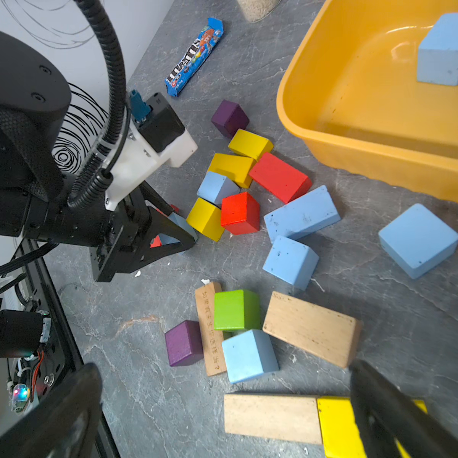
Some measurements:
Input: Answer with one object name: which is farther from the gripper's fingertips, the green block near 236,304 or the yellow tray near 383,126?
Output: The yellow tray
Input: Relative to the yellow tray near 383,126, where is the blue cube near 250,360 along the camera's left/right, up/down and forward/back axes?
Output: Left 11.6 cm, then down 17.2 cm, then back 2.8 cm
